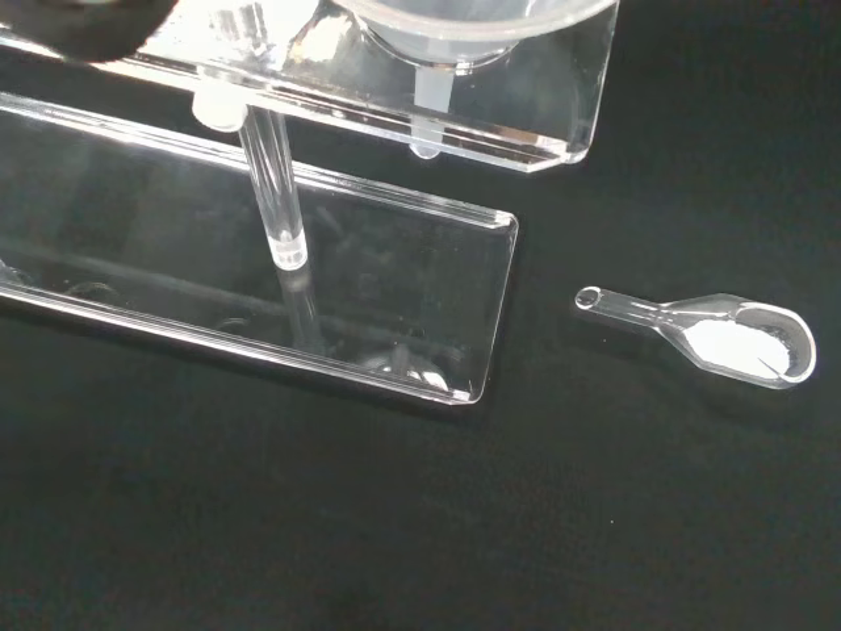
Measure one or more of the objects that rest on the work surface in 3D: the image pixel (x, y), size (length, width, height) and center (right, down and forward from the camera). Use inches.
1. clear glass scoop: [761, 345]; [4.1, 1.3, 0.8]; [4.9, 0.3, 14.2] in

